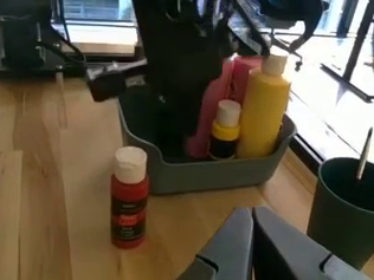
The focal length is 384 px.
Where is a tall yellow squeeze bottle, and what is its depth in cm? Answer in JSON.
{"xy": [266, 109], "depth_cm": 43.0}
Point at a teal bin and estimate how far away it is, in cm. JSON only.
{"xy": [191, 173], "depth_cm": 42.7}
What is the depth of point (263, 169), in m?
0.465
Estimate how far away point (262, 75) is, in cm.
42.1
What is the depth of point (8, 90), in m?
0.593
